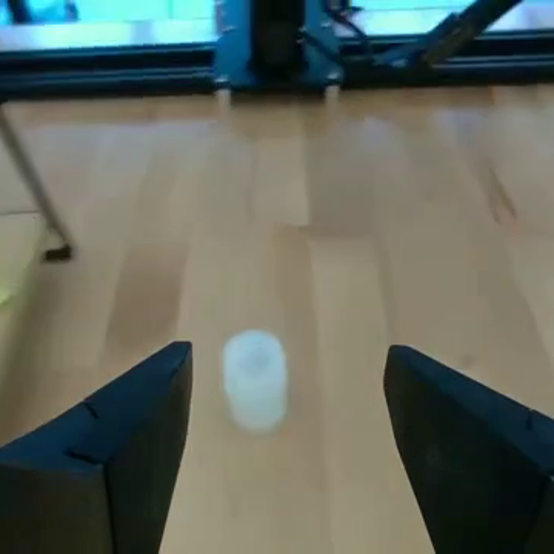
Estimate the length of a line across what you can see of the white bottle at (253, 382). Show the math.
True span ≈ 3.3 cm
Endpoints: (223, 382), (287, 382)
Apparent span = 287 - 223 = 64 px
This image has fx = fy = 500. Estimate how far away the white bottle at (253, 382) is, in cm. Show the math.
Distance = focal length × true span / apparent span = 500 × 3.3 / 64 = 25.8 cm
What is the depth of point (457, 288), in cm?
34.3
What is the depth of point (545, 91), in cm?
48.5
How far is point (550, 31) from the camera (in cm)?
50.8
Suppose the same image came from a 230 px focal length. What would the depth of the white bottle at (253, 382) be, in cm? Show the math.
Distance = focal length × true span / apparent span = 230 × 3.3 / 64 = 11.9 cm
